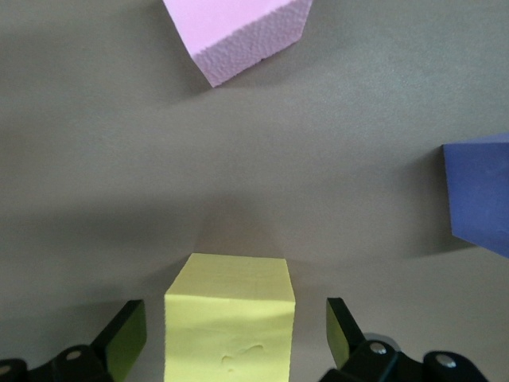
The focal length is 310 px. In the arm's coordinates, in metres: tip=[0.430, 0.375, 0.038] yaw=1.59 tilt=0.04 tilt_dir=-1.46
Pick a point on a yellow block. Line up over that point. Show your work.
Yellow block: at (231, 304)
Spot straight below the gripper: (236, 304)
Gap right in the image ~ 0.000 m
Gap up in the image ~ 0.009 m
Image right, in the arm's axes = (cos(yaw), sin(yaw)) = (cos(1.59), sin(1.59)) = (-0.019, 1.000)
Image up, in the arm's axes = (-sin(yaw), cos(yaw)) = (-1.000, -0.019)
Move = gap right * image right + gap up * image up = 0.000 * (-0.019, 1.000) + 0.009 * (-1.000, -0.019) = (-0.009, 0.000) m
Target = tip + move = (0.430, 0.375) + (-0.009, 0.000) = (0.421, 0.375) m
Length of the move = sqrt((-0.009)**2 + 0.000**2) = 0.009 m
Lined up already (within 0.02 m)? 0.009 < 0.02, so yes
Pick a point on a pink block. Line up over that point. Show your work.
Pink block: at (227, 35)
Spot straight below the gripper: (236, 304)
Gap right in the image ~ 0.000 m
Gap up in the image ~ 0.128 m
Image right, in the arm's axes = (cos(yaw), sin(yaw)) = (cos(1.59), sin(1.59)) = (-0.019, 1.000)
Image up, in the arm's axes = (-sin(yaw), cos(yaw)) = (-1.000, -0.019)
Move = gap right * image right + gap up * image up = 0.000 * (-0.019, 1.000) + 0.128 * (-1.000, -0.019) = (-0.128, -0.002) m
Target = tip + move = (0.430, 0.375) + (-0.128, -0.002) = (0.302, 0.373) m
Length of the move = sqrt((-0.128)**2 + (-0.002)**2) = 0.128 m
Lined up already (within 0.02 m)? 0.128 >= 0.02, so no
